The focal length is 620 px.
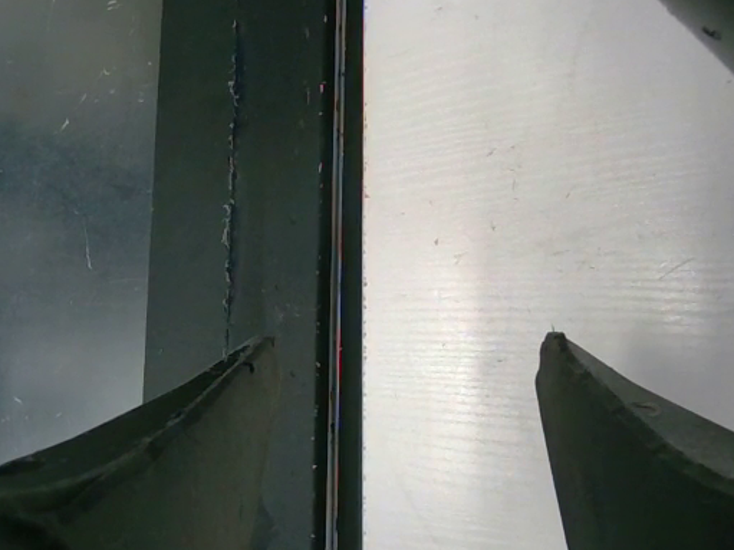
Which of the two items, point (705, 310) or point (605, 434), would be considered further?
point (705, 310)

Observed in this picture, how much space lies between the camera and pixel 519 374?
27.2 centimetres

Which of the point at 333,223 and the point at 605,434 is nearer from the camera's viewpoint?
the point at 605,434

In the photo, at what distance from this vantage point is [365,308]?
0.317 metres

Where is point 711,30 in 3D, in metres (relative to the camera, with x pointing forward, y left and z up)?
(0.090, -0.052, 0.037)

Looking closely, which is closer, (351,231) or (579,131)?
(579,131)

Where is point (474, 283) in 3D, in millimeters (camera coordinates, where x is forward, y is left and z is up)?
(287, -51, -4)

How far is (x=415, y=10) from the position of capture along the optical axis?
1.033 ft

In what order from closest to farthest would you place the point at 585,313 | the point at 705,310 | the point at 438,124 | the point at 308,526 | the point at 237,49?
1. the point at 705,310
2. the point at 585,313
3. the point at 438,124
4. the point at 308,526
5. the point at 237,49

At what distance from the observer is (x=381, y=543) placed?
0.986ft

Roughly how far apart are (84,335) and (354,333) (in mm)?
214

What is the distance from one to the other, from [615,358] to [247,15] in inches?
11.26

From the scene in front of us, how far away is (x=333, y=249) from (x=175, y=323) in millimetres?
119

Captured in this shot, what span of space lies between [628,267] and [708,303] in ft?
0.111

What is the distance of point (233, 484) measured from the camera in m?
0.112

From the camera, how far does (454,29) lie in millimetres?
303

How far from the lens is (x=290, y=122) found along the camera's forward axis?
353 millimetres

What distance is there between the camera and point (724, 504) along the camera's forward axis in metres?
0.058

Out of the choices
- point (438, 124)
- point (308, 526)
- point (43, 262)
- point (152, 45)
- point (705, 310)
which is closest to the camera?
point (705, 310)

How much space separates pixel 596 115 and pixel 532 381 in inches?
4.71

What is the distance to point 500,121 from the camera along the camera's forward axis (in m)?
0.286

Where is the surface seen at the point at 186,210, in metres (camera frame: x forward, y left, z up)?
(0.388, 0.110, 0.039)

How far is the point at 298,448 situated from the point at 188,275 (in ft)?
0.414
